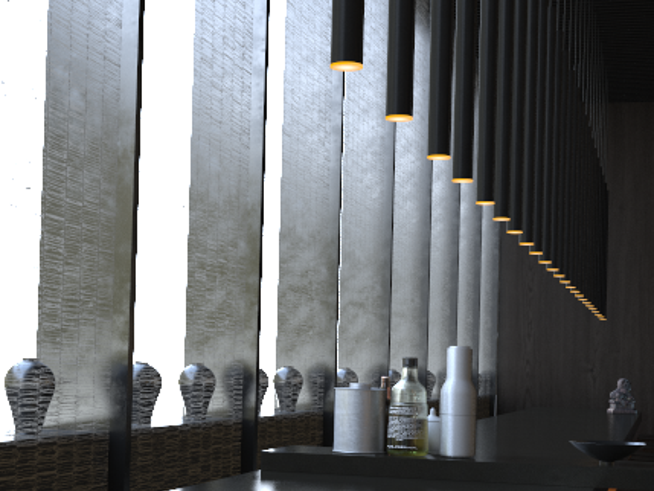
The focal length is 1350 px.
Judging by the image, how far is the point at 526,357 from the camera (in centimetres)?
1461

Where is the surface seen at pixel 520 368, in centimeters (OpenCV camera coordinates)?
(208, 133, 1462)

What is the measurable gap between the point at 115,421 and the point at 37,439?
55cm

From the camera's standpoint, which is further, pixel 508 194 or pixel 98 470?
pixel 508 194

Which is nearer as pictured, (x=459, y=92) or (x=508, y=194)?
(x=459, y=92)

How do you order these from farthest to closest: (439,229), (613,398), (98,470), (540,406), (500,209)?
(540,406)
(613,398)
(439,229)
(500,209)
(98,470)

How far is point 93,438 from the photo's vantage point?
4.36m

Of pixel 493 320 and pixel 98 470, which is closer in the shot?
pixel 98 470

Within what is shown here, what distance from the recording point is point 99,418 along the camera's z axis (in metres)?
4.41

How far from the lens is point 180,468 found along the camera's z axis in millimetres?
5167

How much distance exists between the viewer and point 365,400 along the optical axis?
4.23m

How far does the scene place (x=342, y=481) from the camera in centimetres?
389

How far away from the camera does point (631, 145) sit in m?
14.6

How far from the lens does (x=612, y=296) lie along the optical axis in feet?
47.5

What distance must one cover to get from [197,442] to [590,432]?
3.22m

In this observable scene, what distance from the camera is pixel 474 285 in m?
13.3

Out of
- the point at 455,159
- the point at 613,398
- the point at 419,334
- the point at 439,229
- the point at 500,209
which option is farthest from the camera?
the point at 613,398

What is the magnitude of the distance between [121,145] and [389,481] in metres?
1.49

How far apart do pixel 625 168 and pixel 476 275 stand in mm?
2400

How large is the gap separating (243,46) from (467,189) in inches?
277

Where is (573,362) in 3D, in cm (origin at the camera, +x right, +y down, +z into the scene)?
(263, 125, 1449)

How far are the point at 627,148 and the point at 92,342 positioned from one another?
1104 centimetres

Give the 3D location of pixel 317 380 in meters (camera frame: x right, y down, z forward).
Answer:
(-0.05, 0.73, 7.27)
